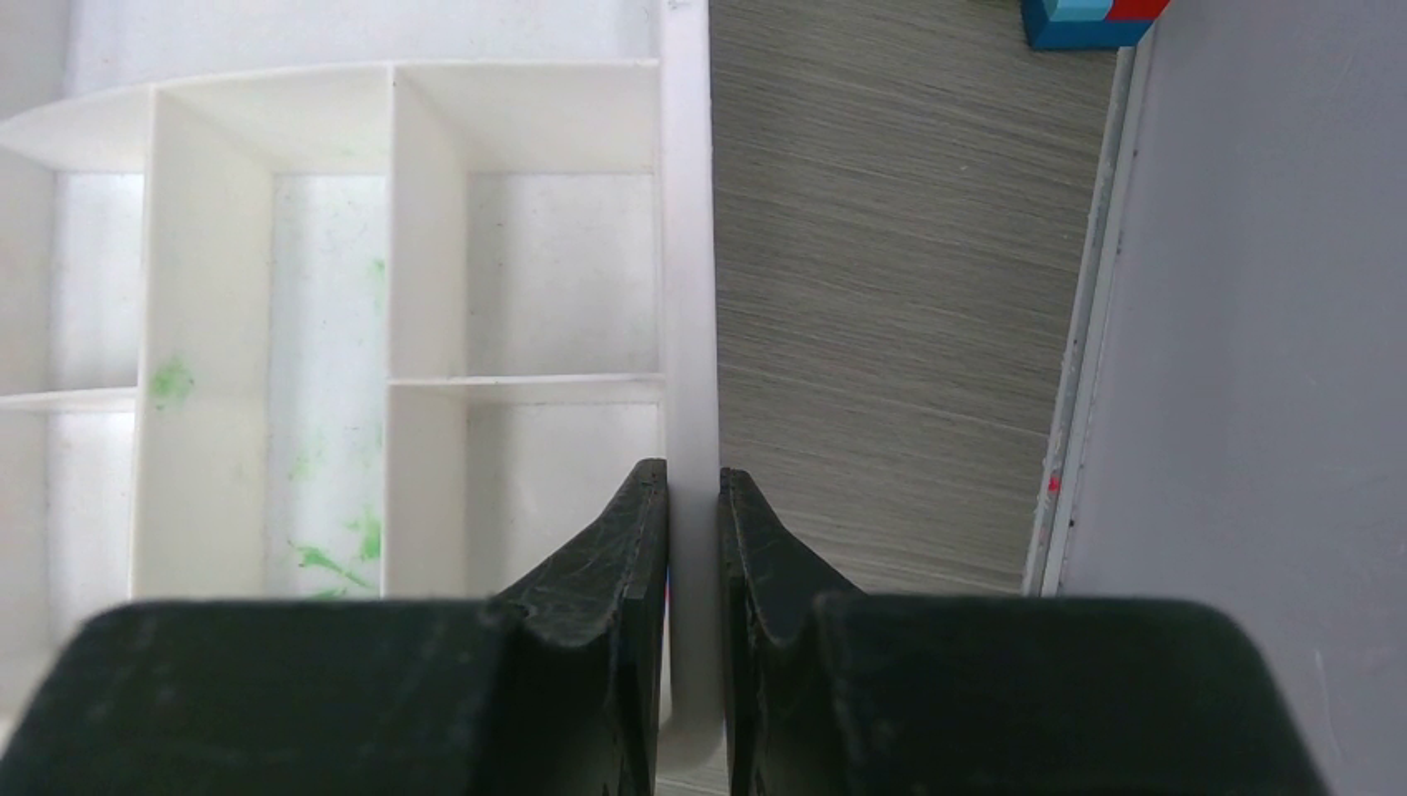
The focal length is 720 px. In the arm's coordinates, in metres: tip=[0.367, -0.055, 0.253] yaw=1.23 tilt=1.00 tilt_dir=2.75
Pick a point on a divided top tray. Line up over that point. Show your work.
Divided top tray: pixel (266, 332)
Where the gripper would land: (692, 481)
Offset right in the image ≈ -0.106 m
Offset up in the image ≈ 0.037 m
Image right, in the arm's axes = (cos(yaw), sin(yaw)) = (cos(1.23), sin(1.23)) = (0.334, 0.942)
Image up, in the arm's axes = (-sin(yaw), cos(yaw)) = (-0.942, 0.334)
Move = offset right * image right + offset up * image up = -0.106 * (0.334, 0.942) + 0.037 * (-0.942, 0.334) = (-0.070, -0.087) m
New position = tip + move = (0.367, -0.055) + (-0.070, -0.087) = (0.297, -0.142) m
Length of the move = sqrt((-0.070)^2 + (-0.087)^2) = 0.112 m
Lined up before the move (within 0.02 m)? 0.112 >= 0.02, so no
